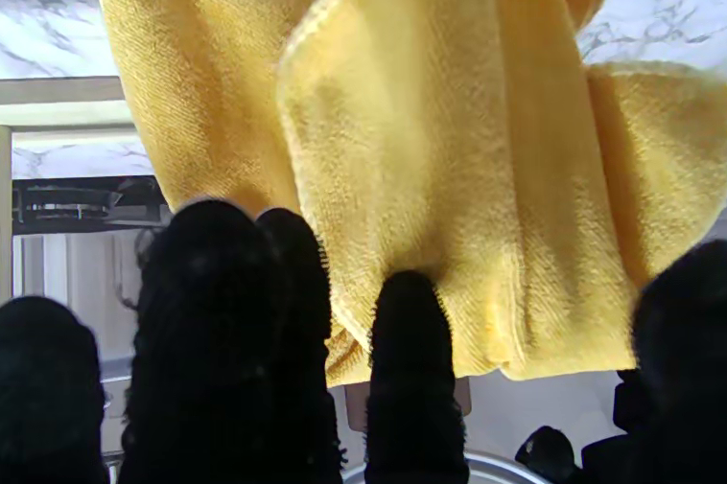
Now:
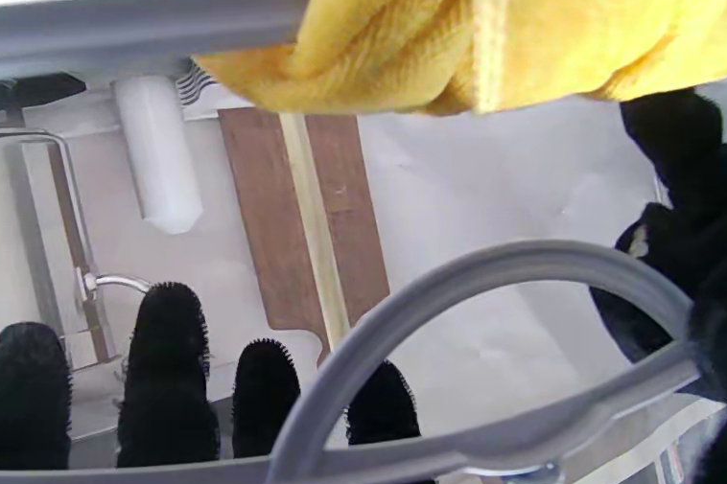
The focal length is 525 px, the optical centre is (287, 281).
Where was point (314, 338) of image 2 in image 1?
hidden
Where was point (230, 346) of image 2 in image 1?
hidden
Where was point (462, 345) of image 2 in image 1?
hidden
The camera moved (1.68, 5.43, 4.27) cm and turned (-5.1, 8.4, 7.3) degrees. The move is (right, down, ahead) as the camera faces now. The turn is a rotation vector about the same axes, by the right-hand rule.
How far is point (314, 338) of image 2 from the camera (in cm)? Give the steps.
In image 1: hidden, so can't triangulate
Estimated depth ≈ 56.3 cm
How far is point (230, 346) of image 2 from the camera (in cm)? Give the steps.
In image 1: hidden, so can't triangulate
Estimated depth ≈ 52.7 cm
